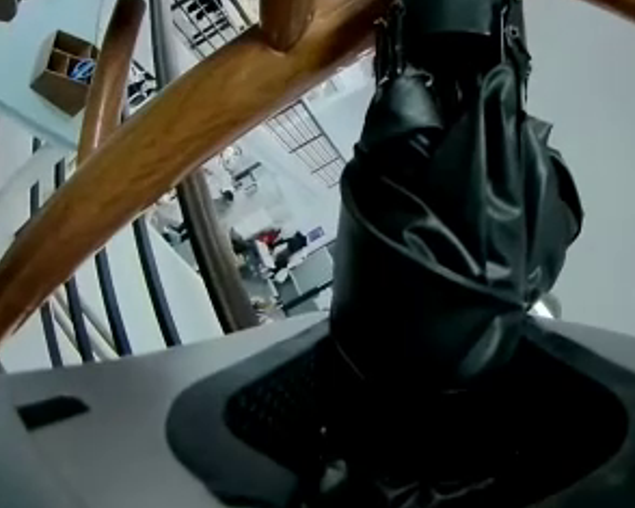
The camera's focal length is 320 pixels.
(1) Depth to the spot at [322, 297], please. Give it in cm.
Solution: 756.6
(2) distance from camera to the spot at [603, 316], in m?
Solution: 3.536
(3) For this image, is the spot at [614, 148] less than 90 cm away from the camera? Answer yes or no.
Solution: No.
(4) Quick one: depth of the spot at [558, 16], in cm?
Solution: 174.9
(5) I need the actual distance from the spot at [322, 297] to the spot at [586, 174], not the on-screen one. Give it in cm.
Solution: 584.3
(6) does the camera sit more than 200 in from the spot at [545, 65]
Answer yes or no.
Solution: No.
